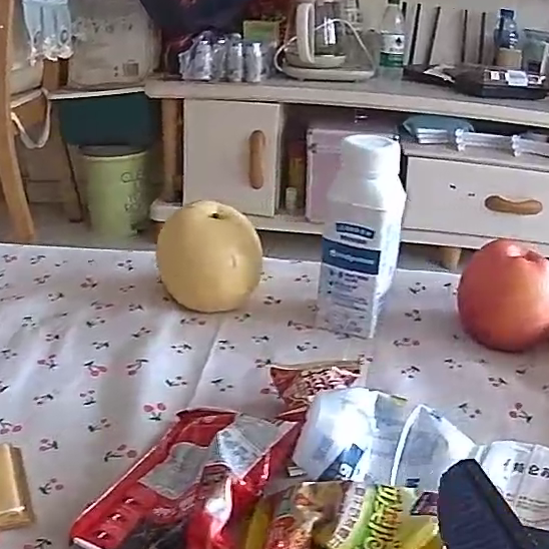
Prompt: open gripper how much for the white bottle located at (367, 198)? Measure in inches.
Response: Just about 2.0in.

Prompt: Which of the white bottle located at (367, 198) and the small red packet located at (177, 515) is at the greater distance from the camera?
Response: I'd go with the white bottle.

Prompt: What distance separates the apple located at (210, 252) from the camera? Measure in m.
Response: 0.440m.

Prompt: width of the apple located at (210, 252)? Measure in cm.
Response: About 7.8cm.

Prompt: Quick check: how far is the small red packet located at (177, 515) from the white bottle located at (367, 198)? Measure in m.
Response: It's about 0.232m.

